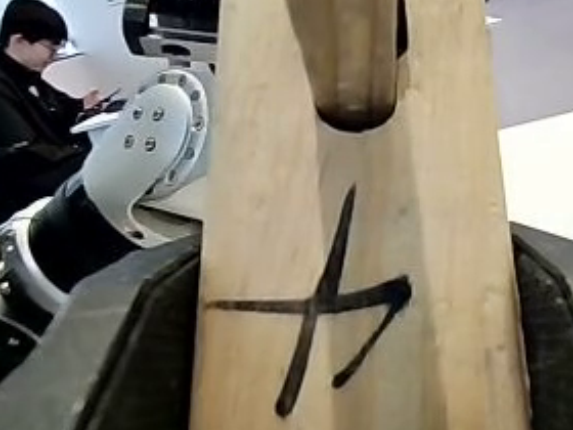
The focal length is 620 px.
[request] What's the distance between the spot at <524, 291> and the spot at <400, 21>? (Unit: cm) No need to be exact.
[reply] 4
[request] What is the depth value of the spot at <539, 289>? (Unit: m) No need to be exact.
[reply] 0.08
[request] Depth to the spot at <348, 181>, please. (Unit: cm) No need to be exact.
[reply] 8
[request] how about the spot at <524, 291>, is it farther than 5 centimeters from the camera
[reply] yep
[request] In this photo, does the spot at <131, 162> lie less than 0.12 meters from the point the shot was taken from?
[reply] nope
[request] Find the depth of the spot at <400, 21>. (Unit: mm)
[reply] 86
